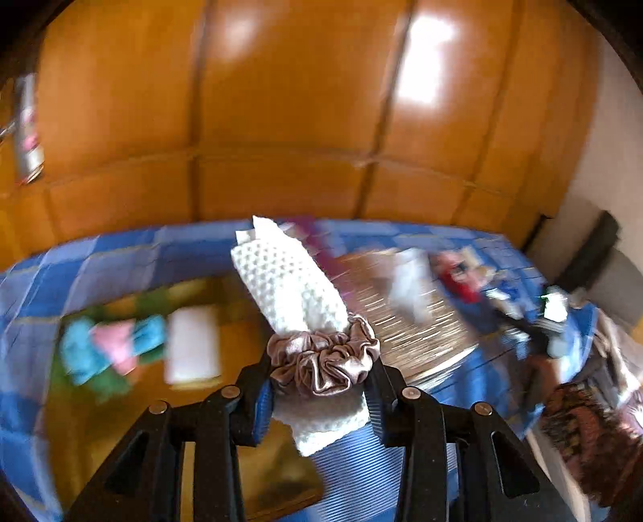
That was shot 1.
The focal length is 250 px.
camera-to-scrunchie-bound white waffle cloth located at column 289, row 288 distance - 11.2 cm
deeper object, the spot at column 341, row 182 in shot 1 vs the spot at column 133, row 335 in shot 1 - the spot at column 341, row 182 in shot 1
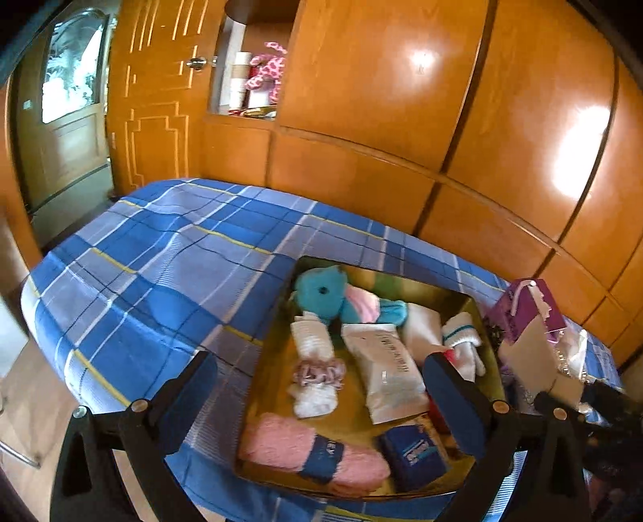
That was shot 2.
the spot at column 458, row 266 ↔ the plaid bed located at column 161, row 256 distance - 57.5 cm
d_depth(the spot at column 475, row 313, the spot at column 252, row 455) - 16.1 cm
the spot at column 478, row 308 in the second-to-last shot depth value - 42.5 cm
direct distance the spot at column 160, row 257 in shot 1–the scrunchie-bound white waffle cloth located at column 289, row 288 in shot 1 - 36.7 cm
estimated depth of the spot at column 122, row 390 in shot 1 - 19.2 cm
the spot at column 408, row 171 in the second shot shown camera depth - 46.6 cm
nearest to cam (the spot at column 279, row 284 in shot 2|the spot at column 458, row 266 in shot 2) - the spot at column 279, row 284 in shot 2
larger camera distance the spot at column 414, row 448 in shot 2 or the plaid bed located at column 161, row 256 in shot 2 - the plaid bed located at column 161, row 256 in shot 2
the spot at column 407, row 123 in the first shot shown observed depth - 45.1 cm
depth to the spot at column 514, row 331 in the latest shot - 23.9 cm
